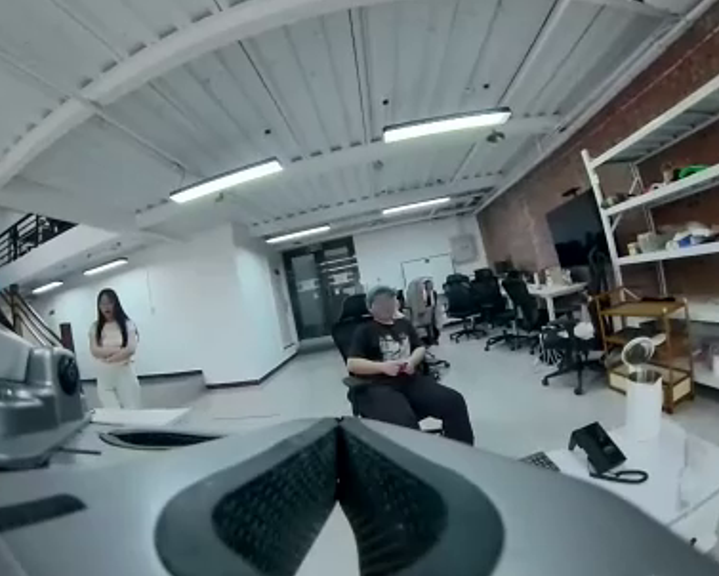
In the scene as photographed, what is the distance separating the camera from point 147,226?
3450 millimetres

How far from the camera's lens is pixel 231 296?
455.2 centimetres

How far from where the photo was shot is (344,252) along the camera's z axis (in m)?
5.287

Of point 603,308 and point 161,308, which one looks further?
point 161,308

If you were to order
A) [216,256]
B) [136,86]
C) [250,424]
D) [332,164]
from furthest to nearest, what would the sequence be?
[216,256] > [332,164] > [250,424] > [136,86]

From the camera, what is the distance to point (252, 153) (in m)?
2.846

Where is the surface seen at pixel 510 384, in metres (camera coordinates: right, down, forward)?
(1.496, 0.951, 2.636)

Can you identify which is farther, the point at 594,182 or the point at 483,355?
the point at 483,355

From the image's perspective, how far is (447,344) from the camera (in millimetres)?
4931

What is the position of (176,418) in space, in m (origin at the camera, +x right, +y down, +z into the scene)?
(-0.859, 0.621, 1.159)

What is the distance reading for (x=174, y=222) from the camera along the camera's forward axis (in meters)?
4.083

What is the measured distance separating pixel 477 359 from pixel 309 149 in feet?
11.011

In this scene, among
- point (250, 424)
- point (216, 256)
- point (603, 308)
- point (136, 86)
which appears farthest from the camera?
point (216, 256)

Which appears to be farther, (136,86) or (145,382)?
(145,382)

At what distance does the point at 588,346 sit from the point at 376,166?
10.669 feet

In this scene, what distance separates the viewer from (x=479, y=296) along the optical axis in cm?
416.6

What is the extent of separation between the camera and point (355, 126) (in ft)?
9.075

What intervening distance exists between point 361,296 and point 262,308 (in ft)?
11.357

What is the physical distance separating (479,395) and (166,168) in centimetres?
395.5

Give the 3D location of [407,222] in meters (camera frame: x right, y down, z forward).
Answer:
(0.877, -1.206, 5.221)

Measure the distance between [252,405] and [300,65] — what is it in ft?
12.074

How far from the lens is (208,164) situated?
284.0cm

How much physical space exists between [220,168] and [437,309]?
3.174m
